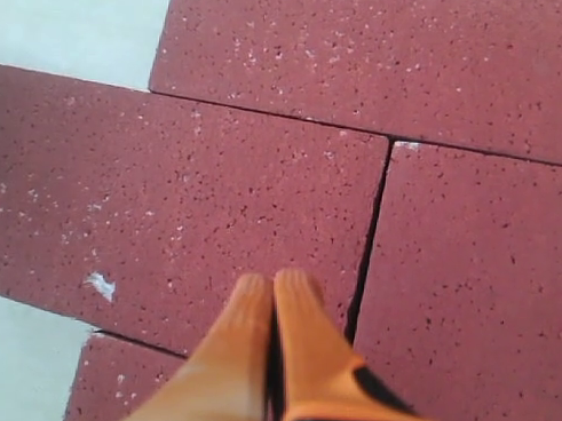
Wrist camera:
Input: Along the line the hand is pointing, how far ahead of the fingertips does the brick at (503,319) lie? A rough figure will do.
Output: approx. 9 cm
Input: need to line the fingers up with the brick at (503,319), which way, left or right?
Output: right
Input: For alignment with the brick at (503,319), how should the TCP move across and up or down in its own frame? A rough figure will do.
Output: 9 cm right / 7 cm down
